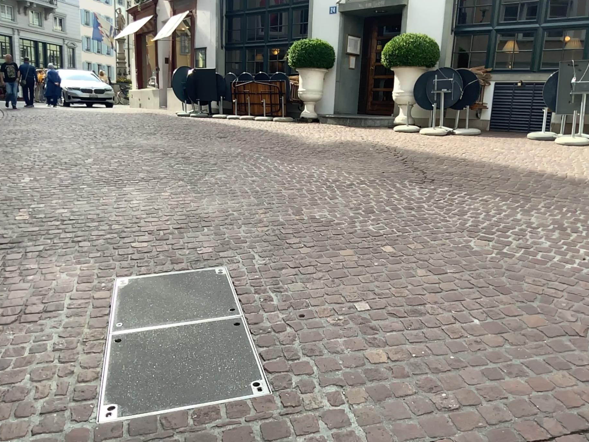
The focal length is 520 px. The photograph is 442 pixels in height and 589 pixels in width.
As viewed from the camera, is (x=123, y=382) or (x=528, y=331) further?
(x=528, y=331)

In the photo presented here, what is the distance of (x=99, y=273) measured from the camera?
3.11 m

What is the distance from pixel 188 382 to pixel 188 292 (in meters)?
0.84

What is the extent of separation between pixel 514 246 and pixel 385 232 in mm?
894

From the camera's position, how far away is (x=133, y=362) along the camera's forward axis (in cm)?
224

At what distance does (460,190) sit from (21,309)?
12.7ft

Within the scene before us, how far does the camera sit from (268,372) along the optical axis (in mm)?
2171

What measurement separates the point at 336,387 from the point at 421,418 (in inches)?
13.8

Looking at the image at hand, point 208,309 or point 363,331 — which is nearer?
point 363,331

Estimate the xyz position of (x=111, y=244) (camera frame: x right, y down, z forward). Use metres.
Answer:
(-1.27, 0.16, 3.58)

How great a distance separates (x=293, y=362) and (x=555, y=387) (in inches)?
42.1

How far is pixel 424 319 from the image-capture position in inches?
103

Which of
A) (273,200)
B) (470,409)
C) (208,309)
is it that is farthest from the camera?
(273,200)

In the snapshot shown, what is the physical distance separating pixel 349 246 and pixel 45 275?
6.35 feet

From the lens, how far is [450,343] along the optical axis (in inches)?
94.2

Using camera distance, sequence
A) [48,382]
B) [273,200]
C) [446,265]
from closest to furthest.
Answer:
[48,382], [446,265], [273,200]

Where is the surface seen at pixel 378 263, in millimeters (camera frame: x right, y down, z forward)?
(533, 271, 3289)

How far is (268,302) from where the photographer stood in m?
2.77

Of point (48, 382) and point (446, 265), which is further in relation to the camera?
point (446, 265)

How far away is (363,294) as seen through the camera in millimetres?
2861

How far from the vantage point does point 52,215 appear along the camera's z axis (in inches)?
165

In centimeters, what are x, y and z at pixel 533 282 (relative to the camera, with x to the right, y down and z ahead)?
(139, 36, 301)

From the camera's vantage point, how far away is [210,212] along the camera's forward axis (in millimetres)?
4307
